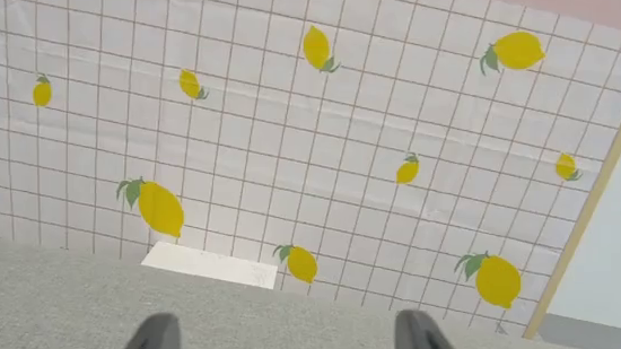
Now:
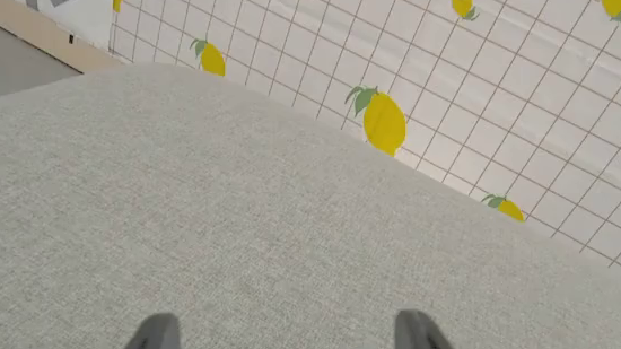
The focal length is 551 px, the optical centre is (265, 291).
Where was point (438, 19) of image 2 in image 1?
[175, 104]
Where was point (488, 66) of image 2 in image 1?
[233, 135]
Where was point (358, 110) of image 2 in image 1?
[131, 202]
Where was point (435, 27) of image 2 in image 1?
[174, 112]
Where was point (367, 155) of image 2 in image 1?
[94, 275]
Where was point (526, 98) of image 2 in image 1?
[276, 155]
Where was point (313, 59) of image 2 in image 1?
[71, 166]
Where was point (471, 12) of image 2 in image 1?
[201, 92]
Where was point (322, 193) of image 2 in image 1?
[28, 344]
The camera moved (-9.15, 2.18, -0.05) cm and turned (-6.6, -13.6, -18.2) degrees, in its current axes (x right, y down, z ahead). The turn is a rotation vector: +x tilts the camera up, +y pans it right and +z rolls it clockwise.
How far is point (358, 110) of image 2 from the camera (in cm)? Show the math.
In image 1: (131, 202)
Lens distortion: small
Corrected for the turn = (131, 202) rotated by (6.6, 13.6, 18.2) degrees = (305, 122)
Shift in x = 305 - 358 = -53 px
Pixels from centre = 305 - 265 = 40 px
Depth = (focal length · move right - pixels from centre · move ahead) / shift = (551 · (-9.15) - 40 · (-0.05)) / (-53) = (-5041.65 - (-2)) / (-53) = -5039.65 / (-53) = 95.1 cm
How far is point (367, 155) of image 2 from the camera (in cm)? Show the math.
In image 1: (94, 275)
Lens distortion: small
Corrected for the turn = (94, 275) rotated by (6.6, 13.6, 18.2) degrees = (249, 183)
Shift in x = 249 - 367 = -118 px
Pixels from centre = 249 - 265 = -16 px
Depth = (focal length · move right - pixels from centre · move ahead) / shift = (551 · (-9.15) - (-16) · (-0.05)) / (-118) = (-5041.65 - 0.8) / (-118) = -5042.45 / (-118) = 42.7 cm
